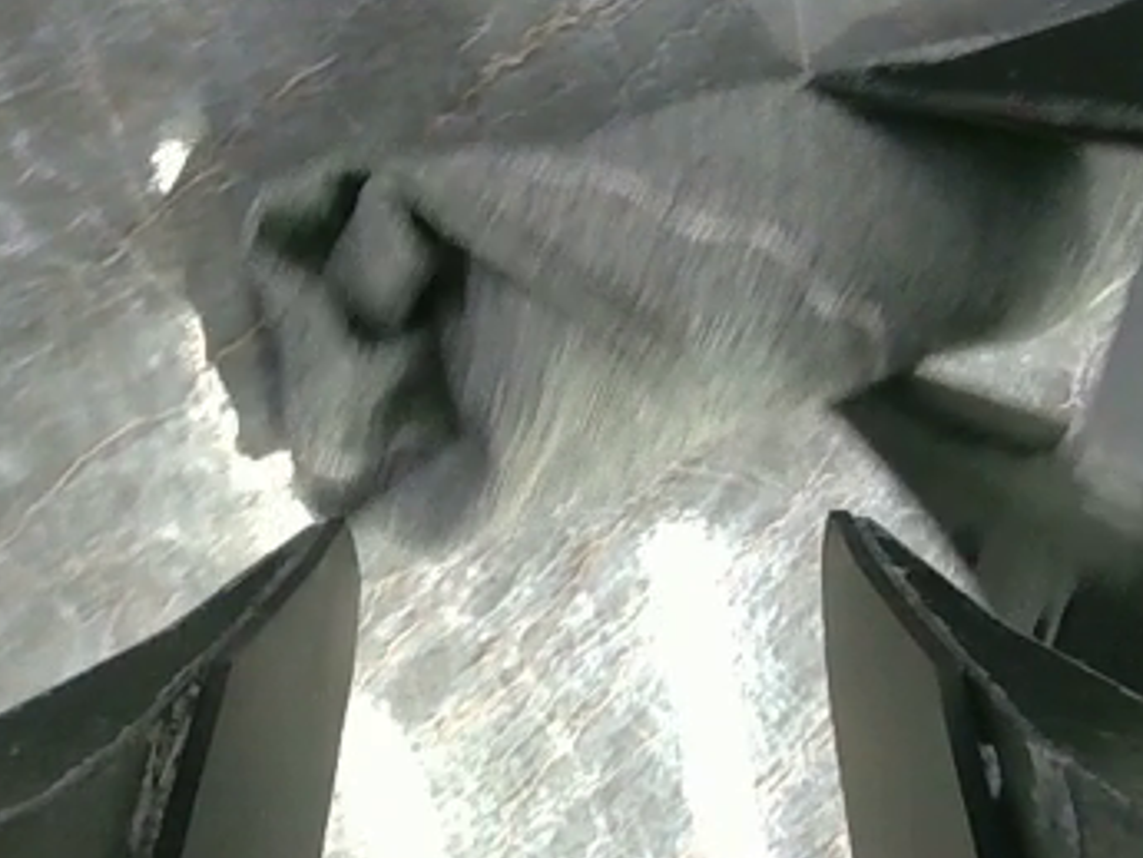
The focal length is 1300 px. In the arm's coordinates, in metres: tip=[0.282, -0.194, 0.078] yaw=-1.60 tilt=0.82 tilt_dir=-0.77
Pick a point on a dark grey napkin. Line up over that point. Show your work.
Dark grey napkin: pixel (475, 332)
Spot straight below the gripper: (378, 426)
Gap right in the image ~ 0.011 m
Gap up in the image ~ 0.014 m
Image right, in the arm's axes = (cos(yaw), sin(yaw)) = (cos(-1.60), sin(-1.60)) = (-0.029, -1.000)
Image up, in the arm's axes = (-sin(yaw), cos(yaw)) = (1.000, -0.029)
Move = gap right * image right + gap up * image up = 0.011 * (-0.029, -1.000) + 0.014 * (1.000, -0.029) = (0.014, -0.011) m
Goal = tip + move = (0.282, -0.194) + (0.014, -0.011) = (0.296, -0.205) m
Distance to move = sqrt(0.014**2 + (-0.011)**2) = 0.018 m
Already lined up (within 0.02 m)? 0.018 < 0.02, so yes
